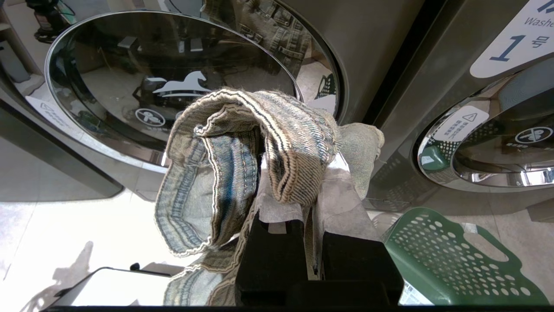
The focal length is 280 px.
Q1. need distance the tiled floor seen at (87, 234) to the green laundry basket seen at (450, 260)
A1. About 116.7 centimetres.

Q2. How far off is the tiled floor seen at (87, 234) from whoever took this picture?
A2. Approximately 96.6 centimetres.

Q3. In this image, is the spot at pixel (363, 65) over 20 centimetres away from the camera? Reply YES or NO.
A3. YES

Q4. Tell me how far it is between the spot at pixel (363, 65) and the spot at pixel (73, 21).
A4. Estimated: 37.5 centimetres.

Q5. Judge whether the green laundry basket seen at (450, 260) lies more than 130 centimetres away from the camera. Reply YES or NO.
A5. NO

